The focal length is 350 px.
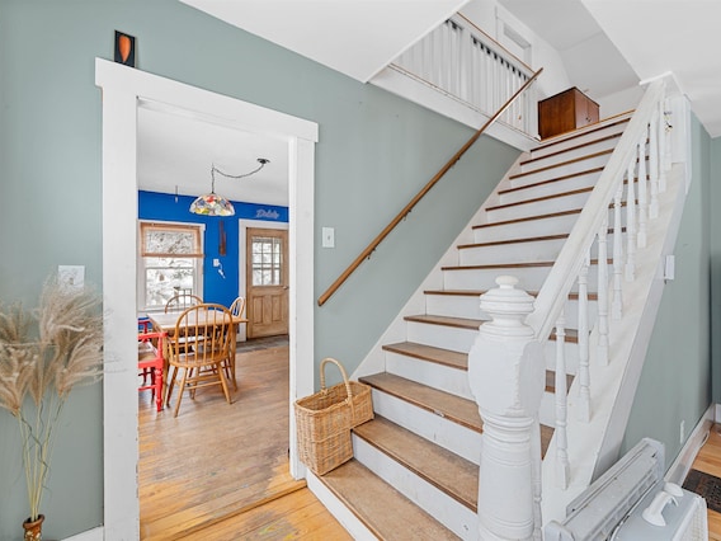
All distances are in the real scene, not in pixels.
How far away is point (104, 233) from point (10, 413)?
73 cm

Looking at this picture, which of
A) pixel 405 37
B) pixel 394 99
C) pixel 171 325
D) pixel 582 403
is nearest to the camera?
pixel 582 403

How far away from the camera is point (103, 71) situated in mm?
1494

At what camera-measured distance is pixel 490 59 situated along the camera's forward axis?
3571 mm

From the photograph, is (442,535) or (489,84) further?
(489,84)

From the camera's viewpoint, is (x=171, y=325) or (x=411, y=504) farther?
(x=171, y=325)

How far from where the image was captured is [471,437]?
153 centimetres

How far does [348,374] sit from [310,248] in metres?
0.82

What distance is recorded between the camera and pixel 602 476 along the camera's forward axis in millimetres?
1094

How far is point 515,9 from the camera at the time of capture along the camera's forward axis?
4.41m

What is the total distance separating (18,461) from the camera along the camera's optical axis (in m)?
1.37

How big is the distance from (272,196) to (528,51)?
426cm

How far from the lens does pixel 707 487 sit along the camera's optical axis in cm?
194

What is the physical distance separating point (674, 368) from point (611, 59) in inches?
185

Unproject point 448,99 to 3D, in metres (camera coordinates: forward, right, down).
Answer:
(2.76, 0.70, -1.34)

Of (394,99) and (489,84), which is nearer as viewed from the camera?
(394,99)

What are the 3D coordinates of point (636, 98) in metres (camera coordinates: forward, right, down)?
(4.58, 3.72, -2.31)

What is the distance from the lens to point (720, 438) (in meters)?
2.47

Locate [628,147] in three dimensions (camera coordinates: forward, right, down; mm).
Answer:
(1480, 1168, -531)

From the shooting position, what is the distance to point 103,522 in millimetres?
1491

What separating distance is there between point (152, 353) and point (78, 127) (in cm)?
228

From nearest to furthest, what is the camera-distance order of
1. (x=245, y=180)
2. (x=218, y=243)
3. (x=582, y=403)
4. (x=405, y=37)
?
(x=582, y=403) < (x=405, y=37) < (x=245, y=180) < (x=218, y=243)

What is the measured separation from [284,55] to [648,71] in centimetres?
200
